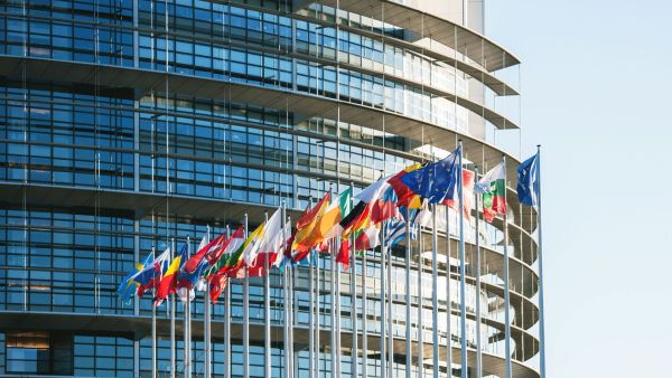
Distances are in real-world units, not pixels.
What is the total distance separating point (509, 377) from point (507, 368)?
0.33m

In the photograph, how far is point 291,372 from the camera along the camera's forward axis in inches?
2719

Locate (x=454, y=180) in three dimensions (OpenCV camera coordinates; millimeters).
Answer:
(4168, -296, 60562)

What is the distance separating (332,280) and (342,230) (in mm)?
4311

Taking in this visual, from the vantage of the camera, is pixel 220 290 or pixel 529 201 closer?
pixel 529 201

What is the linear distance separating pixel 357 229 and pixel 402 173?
3882 millimetres

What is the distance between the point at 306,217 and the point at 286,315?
5.43 m

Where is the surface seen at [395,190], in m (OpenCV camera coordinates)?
(2.15, 0.06, 61.72)

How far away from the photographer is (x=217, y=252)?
68.8 m

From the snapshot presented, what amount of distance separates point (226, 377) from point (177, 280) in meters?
6.17

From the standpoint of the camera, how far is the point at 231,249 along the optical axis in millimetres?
68750

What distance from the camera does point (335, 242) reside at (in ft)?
222

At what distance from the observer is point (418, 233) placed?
249 ft

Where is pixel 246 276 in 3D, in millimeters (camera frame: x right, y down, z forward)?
(-3481, 3437, 67125)

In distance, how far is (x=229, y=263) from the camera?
6881 centimetres

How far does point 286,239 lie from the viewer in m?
66.5

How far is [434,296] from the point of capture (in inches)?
2418

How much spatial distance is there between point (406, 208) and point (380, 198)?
8.88 ft

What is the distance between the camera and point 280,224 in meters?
66.8
